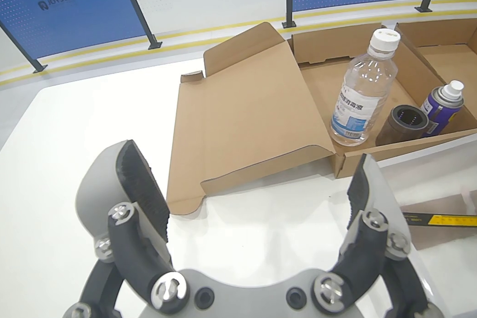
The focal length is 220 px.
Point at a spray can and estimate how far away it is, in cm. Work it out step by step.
Pixel: (444, 101)
Opposite edges: (427, 97), (452, 118)
Size in pixels = √((452 - 427)² + (118 - 97)²) = 33 px
True size ≈ 4.4 cm
Depth = focal length × true size / size in pixels = 220 × 4.4 / 33 = 29.3 cm
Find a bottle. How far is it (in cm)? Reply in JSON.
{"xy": [369, 77], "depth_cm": 27.4}
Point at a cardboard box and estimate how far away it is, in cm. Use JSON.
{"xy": [259, 112], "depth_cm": 38.9}
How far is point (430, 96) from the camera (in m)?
0.302
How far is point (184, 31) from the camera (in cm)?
232.7
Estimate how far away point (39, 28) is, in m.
2.148
